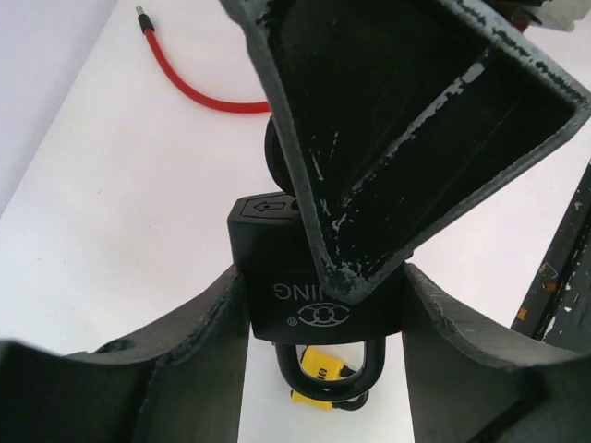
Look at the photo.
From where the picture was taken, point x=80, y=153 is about 0.607 meters away.
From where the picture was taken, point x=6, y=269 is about 0.623 meters away.
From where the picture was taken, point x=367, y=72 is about 0.078 meters away.
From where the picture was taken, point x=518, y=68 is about 0.068 meters away.
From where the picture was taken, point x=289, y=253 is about 0.118 meters away.
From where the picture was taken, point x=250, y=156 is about 0.464 meters away.
